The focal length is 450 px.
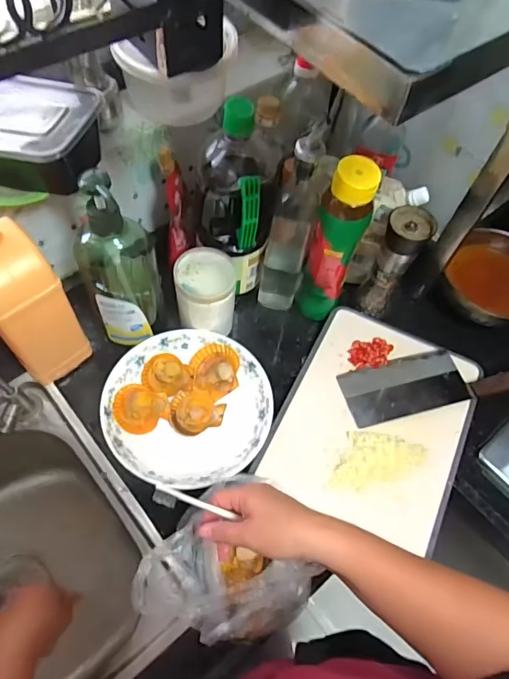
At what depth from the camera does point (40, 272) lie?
1.638 feet

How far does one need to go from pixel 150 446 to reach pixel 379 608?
1.088 feet

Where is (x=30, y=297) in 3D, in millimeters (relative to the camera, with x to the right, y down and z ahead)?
(-255, -45, 501)

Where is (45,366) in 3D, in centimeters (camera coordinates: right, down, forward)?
(-28.6, 3.9, 59.7)

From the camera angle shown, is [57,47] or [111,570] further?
[111,570]

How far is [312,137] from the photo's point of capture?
1.640 ft

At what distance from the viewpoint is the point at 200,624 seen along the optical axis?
0.463 meters

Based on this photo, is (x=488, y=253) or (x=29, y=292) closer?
(x=29, y=292)

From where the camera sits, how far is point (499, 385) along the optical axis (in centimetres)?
64.4

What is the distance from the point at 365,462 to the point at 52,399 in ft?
1.440

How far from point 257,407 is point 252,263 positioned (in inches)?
8.23

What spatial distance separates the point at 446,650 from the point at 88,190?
512mm

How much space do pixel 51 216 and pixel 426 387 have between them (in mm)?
552

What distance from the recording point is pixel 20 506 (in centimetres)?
71.7

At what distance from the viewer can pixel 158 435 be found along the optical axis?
0.583 meters

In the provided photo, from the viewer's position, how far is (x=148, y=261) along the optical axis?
1.823 feet

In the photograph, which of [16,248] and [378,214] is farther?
[378,214]

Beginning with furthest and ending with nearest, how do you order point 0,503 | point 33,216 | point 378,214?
point 0,503, point 378,214, point 33,216

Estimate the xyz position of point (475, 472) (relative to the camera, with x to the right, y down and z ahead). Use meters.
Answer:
(0.297, 0.183, 0.609)

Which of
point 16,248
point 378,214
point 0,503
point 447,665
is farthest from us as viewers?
point 0,503

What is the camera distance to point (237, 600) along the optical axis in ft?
1.535

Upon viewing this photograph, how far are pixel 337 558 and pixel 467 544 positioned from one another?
0.445 meters

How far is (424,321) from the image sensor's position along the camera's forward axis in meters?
0.730
